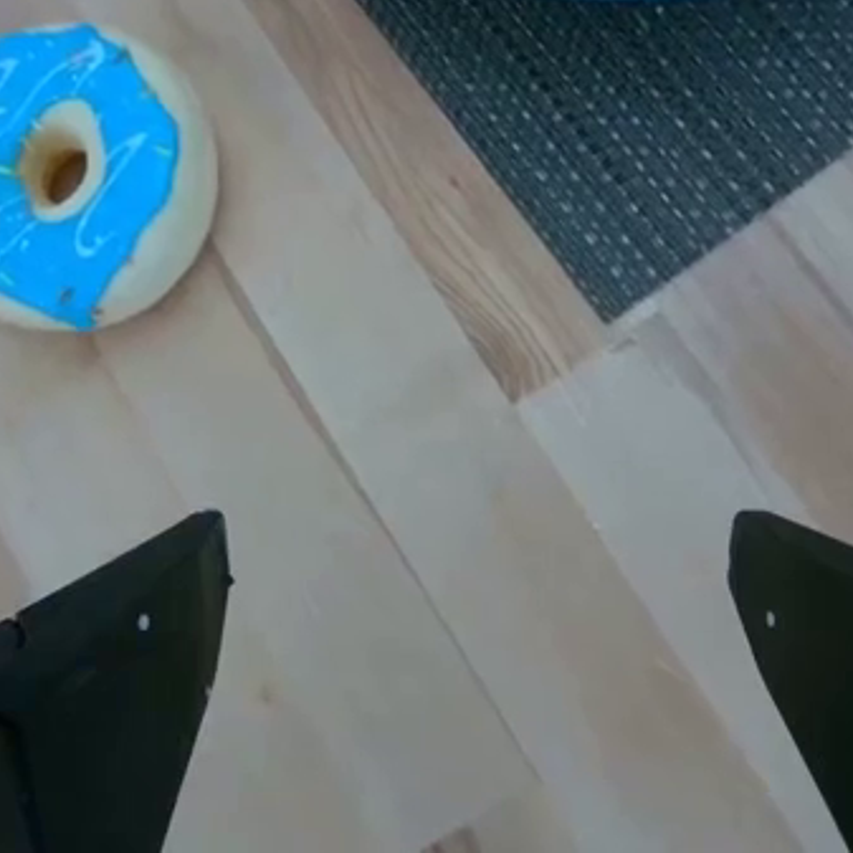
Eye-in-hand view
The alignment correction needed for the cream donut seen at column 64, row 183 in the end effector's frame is 4.0 inches left and 1.3 inches up.
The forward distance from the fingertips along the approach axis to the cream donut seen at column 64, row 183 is 5.3 inches.
